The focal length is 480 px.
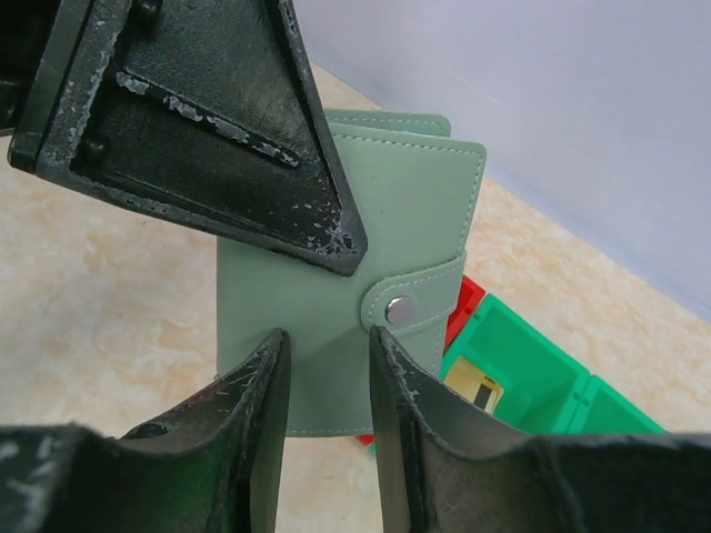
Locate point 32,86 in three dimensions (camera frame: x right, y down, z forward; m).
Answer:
(-0.057, -0.032, 0.082)

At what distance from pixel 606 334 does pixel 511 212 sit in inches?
7.79

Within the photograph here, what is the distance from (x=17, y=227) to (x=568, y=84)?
0.628 m

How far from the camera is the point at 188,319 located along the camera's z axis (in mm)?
455

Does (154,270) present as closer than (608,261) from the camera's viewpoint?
Yes

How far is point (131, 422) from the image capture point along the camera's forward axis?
392 millimetres

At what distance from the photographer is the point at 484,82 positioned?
636 mm

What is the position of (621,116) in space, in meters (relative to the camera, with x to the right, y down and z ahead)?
(0.315, -0.178, 0.574)

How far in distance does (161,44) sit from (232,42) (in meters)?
0.015

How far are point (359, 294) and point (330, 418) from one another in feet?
0.145

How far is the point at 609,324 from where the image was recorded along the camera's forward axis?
1.983 ft

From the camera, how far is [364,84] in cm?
73.5

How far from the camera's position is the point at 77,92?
8.5cm

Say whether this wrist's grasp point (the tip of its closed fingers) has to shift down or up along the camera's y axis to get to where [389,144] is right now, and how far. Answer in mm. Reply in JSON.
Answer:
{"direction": "up", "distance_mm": 56}

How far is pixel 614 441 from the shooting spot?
0.034m

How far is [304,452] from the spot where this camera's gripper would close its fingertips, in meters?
0.307

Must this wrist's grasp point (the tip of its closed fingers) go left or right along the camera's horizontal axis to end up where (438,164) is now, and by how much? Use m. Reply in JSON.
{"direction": "right", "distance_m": 0.032}

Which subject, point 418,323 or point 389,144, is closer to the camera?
point 389,144

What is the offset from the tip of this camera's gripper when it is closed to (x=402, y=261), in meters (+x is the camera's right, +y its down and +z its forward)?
(0.022, -0.023, 0.000)

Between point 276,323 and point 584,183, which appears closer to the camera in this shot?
point 276,323

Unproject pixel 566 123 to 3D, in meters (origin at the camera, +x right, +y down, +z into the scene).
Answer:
(0.266, -0.181, 0.613)

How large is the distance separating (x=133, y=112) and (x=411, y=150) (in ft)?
0.242

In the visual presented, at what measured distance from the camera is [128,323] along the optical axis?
0.437 metres

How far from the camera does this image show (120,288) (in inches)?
17.84

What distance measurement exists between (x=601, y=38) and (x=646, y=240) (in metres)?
0.271

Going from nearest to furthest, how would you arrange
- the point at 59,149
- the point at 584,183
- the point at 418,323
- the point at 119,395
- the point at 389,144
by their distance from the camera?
the point at 59,149 < the point at 389,144 < the point at 418,323 < the point at 119,395 < the point at 584,183

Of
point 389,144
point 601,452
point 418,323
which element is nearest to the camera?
point 601,452
